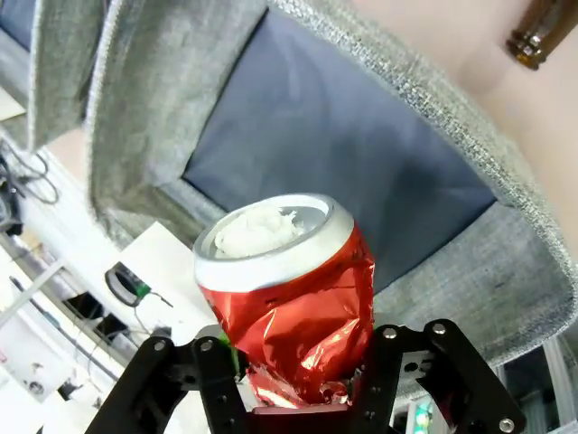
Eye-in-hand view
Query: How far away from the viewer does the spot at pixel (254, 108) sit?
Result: 23.4 cm.
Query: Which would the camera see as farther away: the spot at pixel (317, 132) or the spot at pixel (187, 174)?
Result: The spot at pixel (187, 174).
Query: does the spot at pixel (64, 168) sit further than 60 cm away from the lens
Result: No.
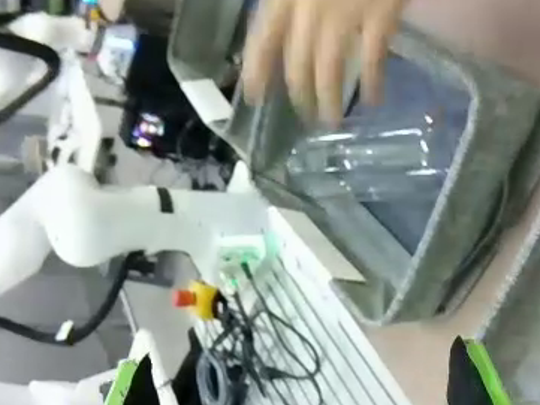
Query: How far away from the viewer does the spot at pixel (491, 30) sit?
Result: 45.2 cm.
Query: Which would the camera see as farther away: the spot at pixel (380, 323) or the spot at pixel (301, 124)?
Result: The spot at pixel (301, 124).
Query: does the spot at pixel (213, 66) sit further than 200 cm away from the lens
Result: No.
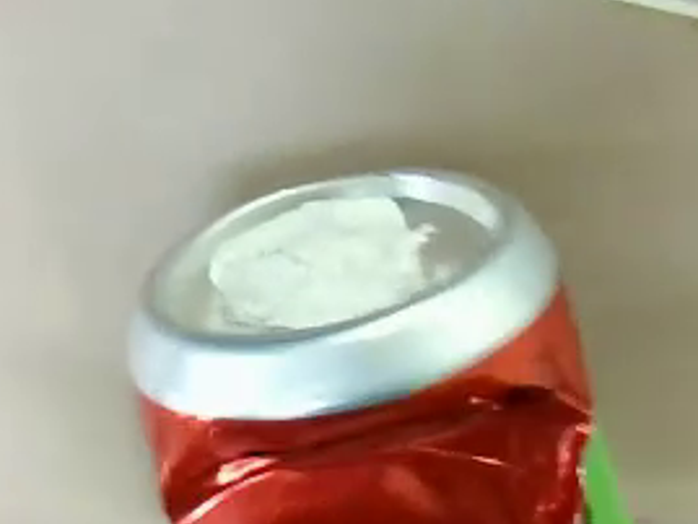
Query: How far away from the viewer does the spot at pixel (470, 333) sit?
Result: 10.2 cm.
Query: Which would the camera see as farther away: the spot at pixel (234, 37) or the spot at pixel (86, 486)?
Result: The spot at pixel (86, 486).
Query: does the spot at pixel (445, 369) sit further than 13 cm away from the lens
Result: No.
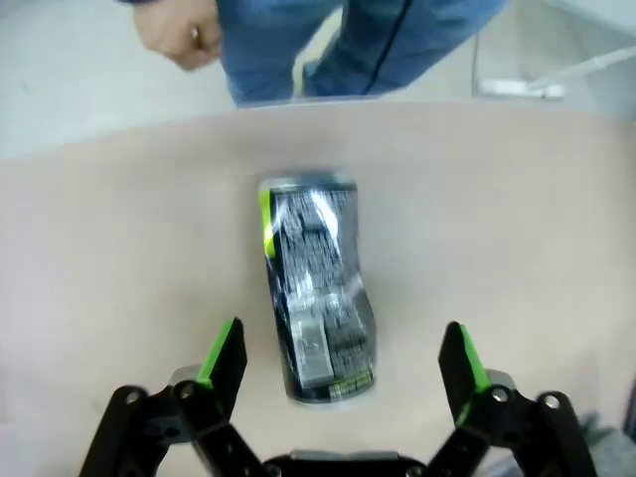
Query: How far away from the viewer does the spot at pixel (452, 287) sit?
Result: 22.1 cm.
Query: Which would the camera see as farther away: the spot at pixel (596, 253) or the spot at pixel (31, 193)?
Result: The spot at pixel (596, 253).
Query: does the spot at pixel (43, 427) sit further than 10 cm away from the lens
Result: Yes.
